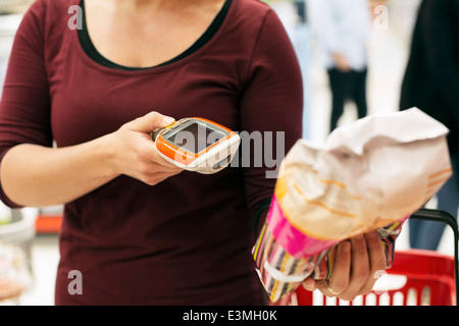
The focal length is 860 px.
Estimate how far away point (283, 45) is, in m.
1.25
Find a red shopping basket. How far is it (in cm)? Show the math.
Pixel: (414, 274)
Opposite edges: (279, 303), (457, 260)
Span in pixels = √((457 − 279)² + (303 − 260)²) = 183 px
Real span ≈ 30.9 cm
Depth = focal length × real span ÷ span in pixels = 860 × 30.9 ÷ 183 = 145.2 cm
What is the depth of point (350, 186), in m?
0.90
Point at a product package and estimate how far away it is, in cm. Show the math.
Pixel: (349, 194)
Opposite edges: (257, 267), (439, 122)
Span in pixels = √((439 − 257)² + (267 − 122)²) = 233 px
Real span ≈ 24.8 cm
Depth = focal length × real span ÷ span in pixels = 860 × 24.8 ÷ 233 = 91.5 cm
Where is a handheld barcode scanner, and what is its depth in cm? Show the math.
Pixel: (197, 145)
Opposite edges: (153, 140), (237, 149)
Span in pixels = √((237 − 153)² + (149 − 140)²) = 84 px
Real span ≈ 10.5 cm
Depth = focal length × real span ÷ span in pixels = 860 × 10.5 ÷ 84 = 107.5 cm
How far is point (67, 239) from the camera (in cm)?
133.6
